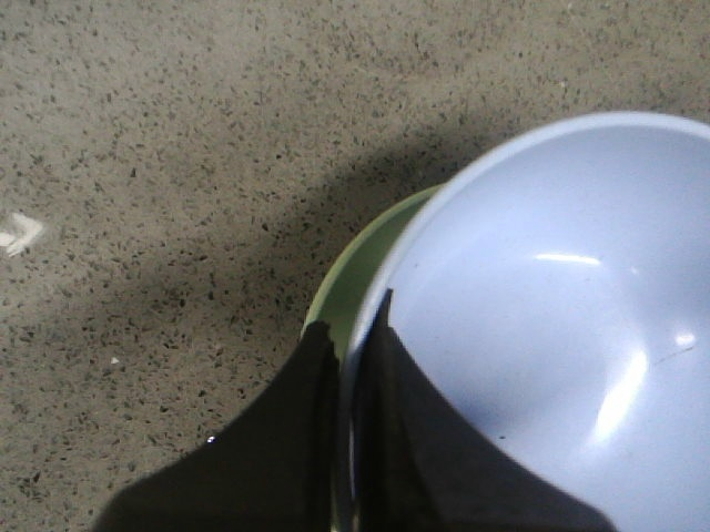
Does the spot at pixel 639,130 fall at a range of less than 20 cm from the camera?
Yes.
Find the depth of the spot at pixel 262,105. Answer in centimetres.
22
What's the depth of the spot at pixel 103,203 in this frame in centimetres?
20
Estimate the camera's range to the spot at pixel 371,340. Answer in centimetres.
11
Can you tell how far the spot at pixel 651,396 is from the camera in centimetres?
17
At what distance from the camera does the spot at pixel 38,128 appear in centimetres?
20
